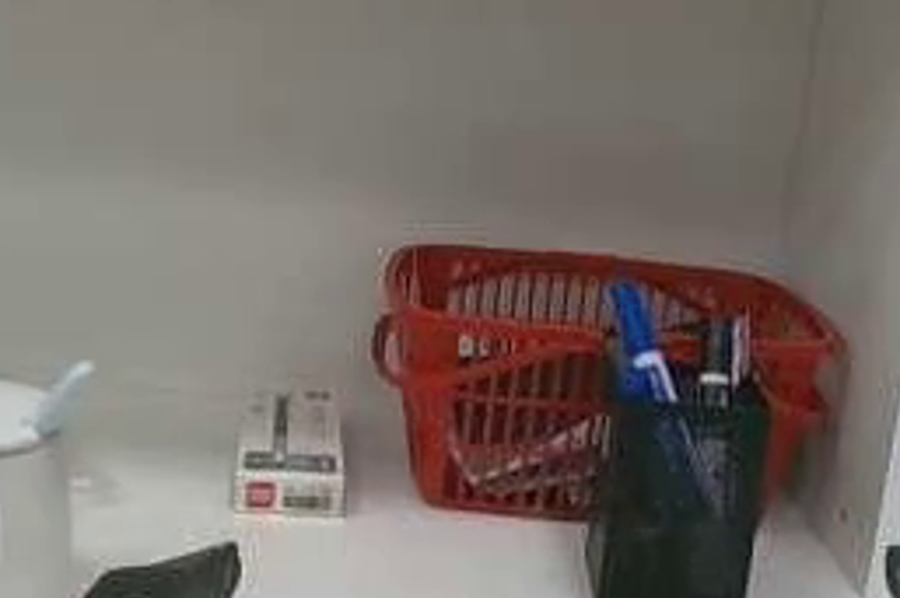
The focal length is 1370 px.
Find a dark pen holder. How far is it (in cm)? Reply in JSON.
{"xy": [681, 473], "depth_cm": 63.9}
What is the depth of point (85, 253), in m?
0.873
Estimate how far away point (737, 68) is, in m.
0.872
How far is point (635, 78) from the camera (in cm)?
87.0
